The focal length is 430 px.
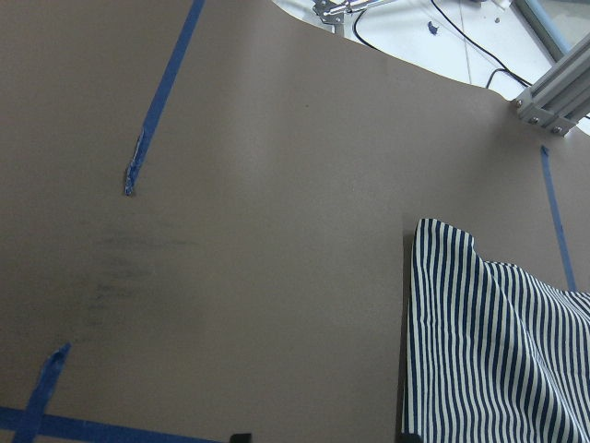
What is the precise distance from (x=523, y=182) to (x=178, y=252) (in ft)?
1.173

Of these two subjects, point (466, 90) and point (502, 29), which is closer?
point (466, 90)

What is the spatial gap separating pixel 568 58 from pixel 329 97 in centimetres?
25.2

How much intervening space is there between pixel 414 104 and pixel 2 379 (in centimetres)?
41.1

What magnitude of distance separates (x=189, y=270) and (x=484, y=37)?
73.6 cm

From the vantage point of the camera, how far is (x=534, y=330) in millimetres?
356

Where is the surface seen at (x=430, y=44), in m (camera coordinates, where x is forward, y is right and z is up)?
(0.704, 0.221, 0.294)

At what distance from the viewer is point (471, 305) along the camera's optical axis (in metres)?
0.341

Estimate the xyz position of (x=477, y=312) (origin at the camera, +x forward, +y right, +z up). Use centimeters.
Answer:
(33.9, 14.4, -7.0)

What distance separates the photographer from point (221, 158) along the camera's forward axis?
1.106ft

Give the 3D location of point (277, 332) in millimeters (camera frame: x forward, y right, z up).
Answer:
(287, -12, -73)

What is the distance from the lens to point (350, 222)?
349mm

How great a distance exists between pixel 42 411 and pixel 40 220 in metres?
0.114

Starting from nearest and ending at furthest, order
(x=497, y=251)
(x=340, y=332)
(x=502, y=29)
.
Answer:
(x=340, y=332) < (x=497, y=251) < (x=502, y=29)

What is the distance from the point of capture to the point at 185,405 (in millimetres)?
249

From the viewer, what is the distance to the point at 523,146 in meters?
0.473

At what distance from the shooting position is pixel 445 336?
32.5 cm

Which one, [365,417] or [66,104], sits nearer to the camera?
[365,417]

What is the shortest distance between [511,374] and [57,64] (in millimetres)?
418

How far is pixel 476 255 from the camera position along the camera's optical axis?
14.07 inches

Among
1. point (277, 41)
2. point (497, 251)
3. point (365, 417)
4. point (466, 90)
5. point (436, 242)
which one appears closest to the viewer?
point (365, 417)

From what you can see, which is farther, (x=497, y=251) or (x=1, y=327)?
(x=497, y=251)

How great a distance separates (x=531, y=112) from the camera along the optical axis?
1.565 feet
